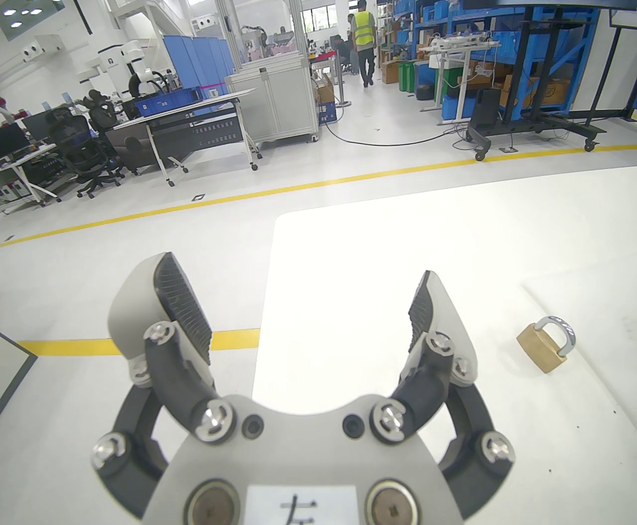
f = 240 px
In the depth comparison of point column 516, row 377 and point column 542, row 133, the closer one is point column 516, row 377.
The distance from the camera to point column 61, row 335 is 1.36 m.
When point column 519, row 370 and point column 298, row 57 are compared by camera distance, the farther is point column 298, row 57.
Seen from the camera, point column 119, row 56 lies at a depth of 2.72 m.
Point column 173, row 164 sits 3.27 m from the camera.
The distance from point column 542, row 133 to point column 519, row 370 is 3.03 m.
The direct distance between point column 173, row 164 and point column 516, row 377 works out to 3.99 m.
